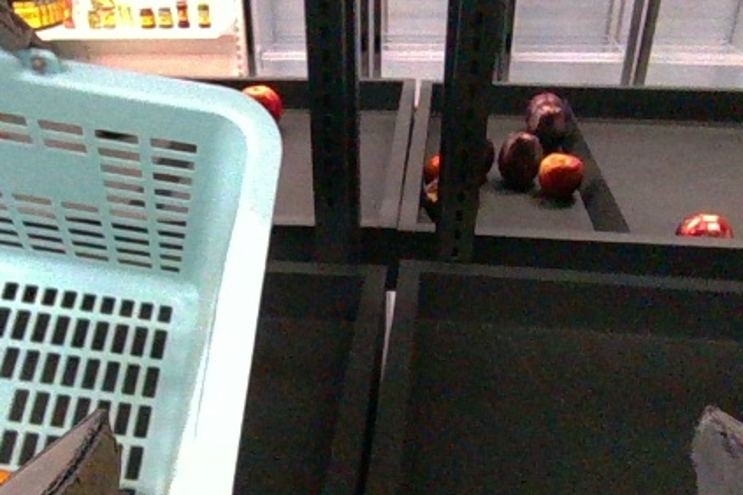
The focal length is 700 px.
(1) how far ahead along the gripper direction is the basket at (25, 253)
Use cm. A rough figure will do.
Solution: 35
(2) Please report the left/right offset of the basket at (25, 253) from the gripper. Use cm. A rough figure will do. Count right as positive.
Solution: -22
